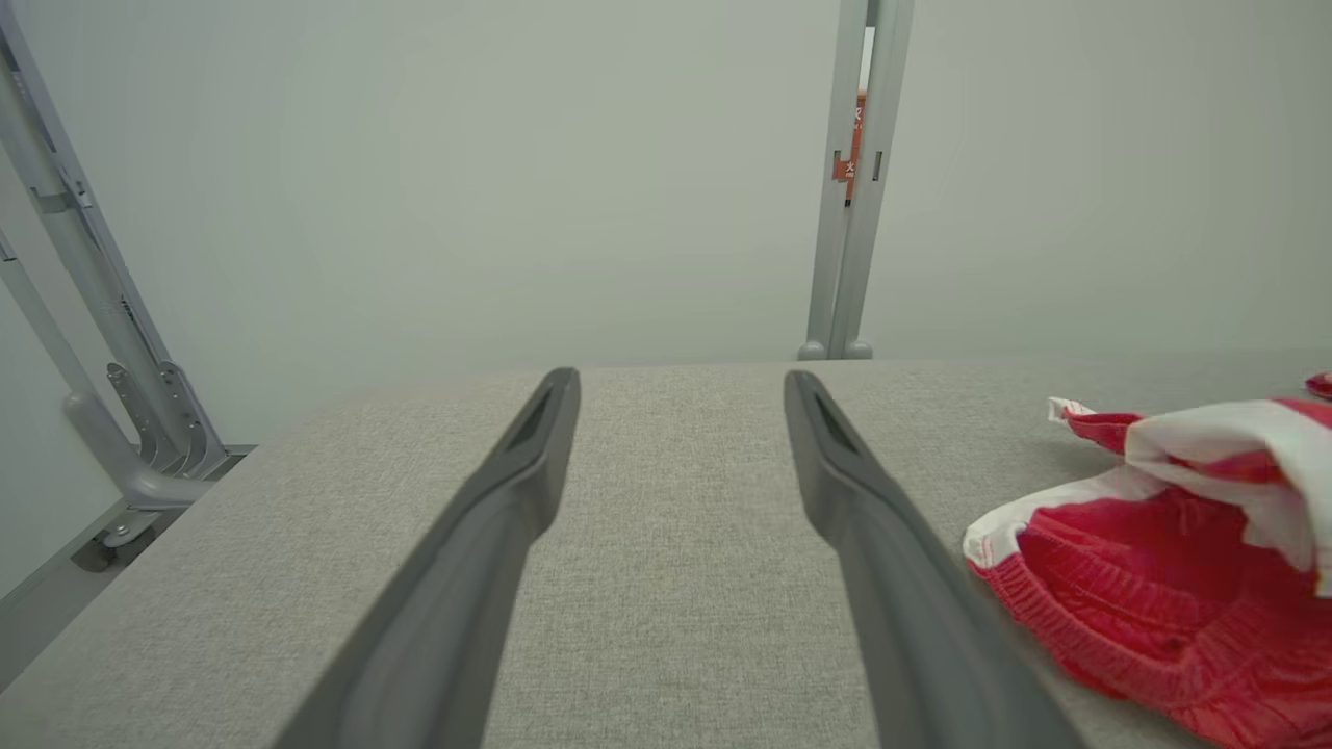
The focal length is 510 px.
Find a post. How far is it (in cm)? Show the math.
Pixel: (829, 269)
Endpoints: (824, 176), (885, 183)
Span in the image = √((885 - 824)² + (183 - 176)²) = 61 px
Physical span ≈ 7.8 cm
Depth = focal length × physical span / span in the image = 510 × 7.8 / 61 = 65.2 cm
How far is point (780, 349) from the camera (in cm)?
75.3
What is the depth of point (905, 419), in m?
0.34
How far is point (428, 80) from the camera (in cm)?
58.8
